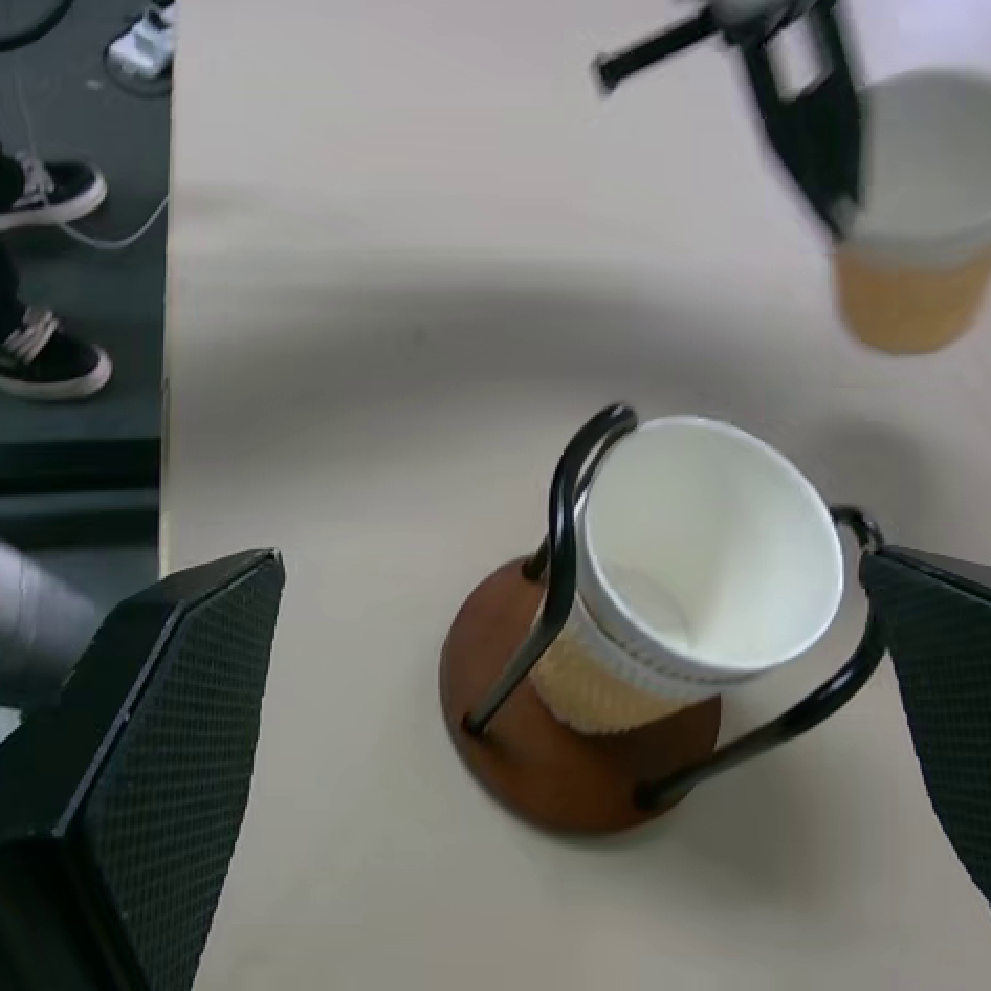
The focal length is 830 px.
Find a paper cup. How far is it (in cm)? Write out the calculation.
Location: (950, 133)
Edges: (908, 352), (961, 72)
Size in the image = √((961 − 908)² + (352 − 72)²) = 285 px
Actual size ≈ 10.1 cm
Distance from the camera = focal length × actual size ÷ size in the image = 830 × 10.1 ÷ 285 = 29.4 cm
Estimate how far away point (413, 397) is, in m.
0.362
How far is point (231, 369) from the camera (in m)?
0.350
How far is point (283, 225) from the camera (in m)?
0.397
